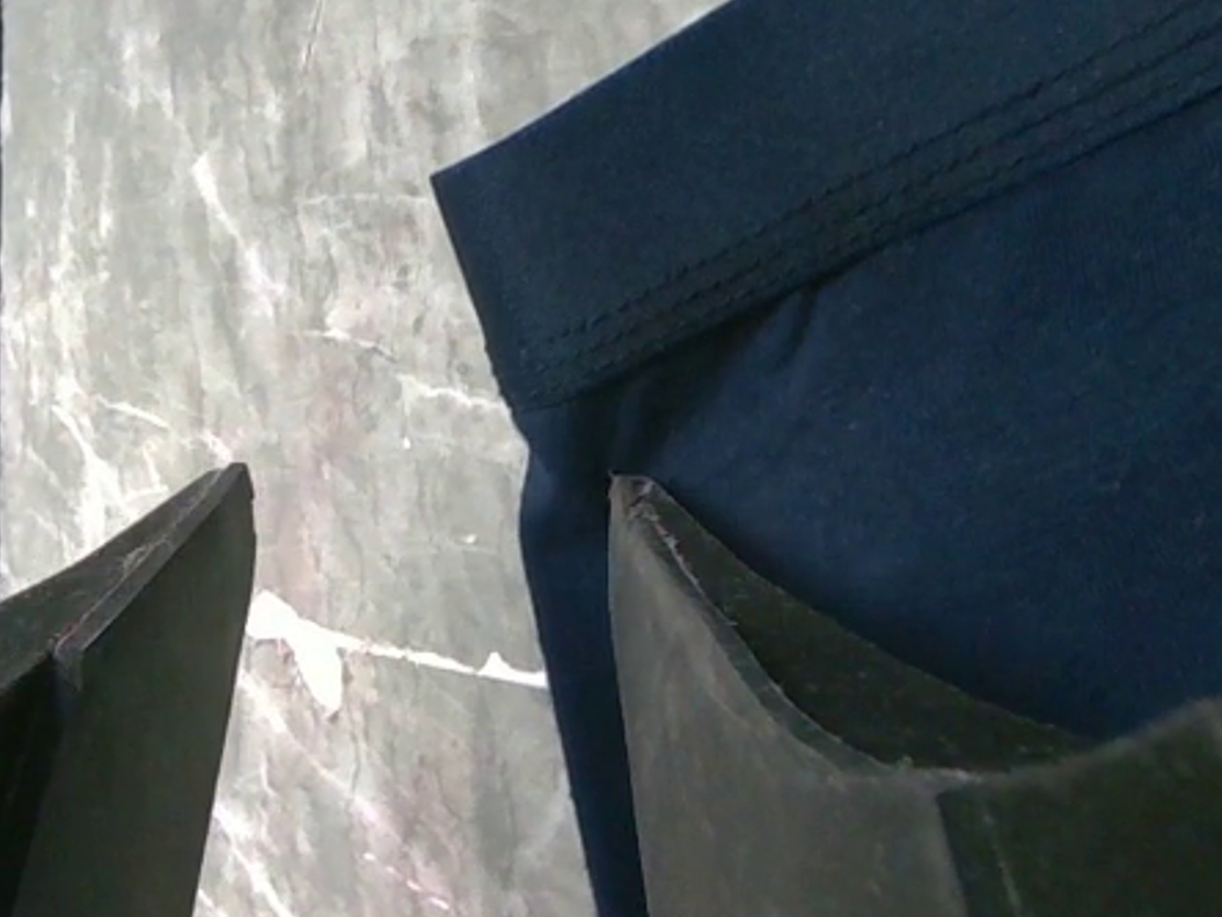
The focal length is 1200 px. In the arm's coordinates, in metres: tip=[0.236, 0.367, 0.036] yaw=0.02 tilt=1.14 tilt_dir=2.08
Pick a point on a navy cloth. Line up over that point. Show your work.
Navy cloth: at (1060, 262)
Spot straight below the gripper: (558, 497)
Offset right in the picture ≈ 0.072 m
Offset up in the picture ≈ 0.025 m
Picture right, in the arm's axes = (cos(yaw), sin(yaw)) = (cos(0.02), sin(0.02)) = (1.000, 0.020)
Picture up, in the arm's axes = (-sin(yaw), cos(yaw)) = (-0.020, 1.000)
Move = offset right * picture right + offset up * picture up = 0.072 * (1.000, 0.020) + 0.025 * (-0.020, 1.000) = (0.071, 0.026) m
Goal = tip + move = (0.236, 0.367) + (0.071, 0.026) = (0.307, 0.393) m
Length of the move = sqrt(0.071^2 + 0.026^2) = 0.076 m
Already lined up (within 0.02 m)? 0.076 >= 0.02, so no
